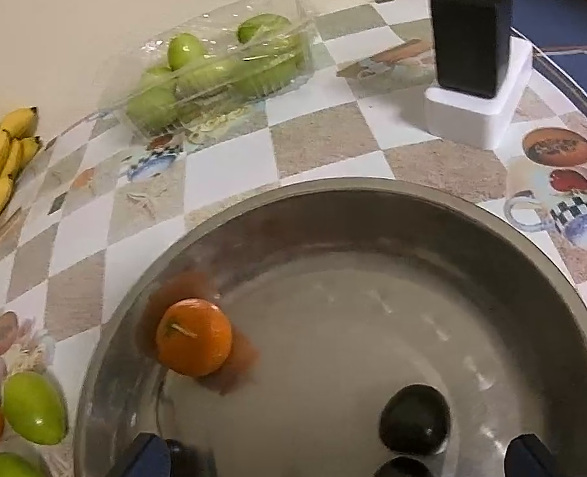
Between point (6, 399) and point (357, 78), the one closer to the camera is point (6, 399).
Measured from the camera, point (123, 145) sits behind point (319, 210) by 0.159 m.
Measured from the camera, point (141, 131) sits behind point (135, 430) by 0.161 m.
Seen from the camera, point (470, 111) lies at a depth of 0.210 m.
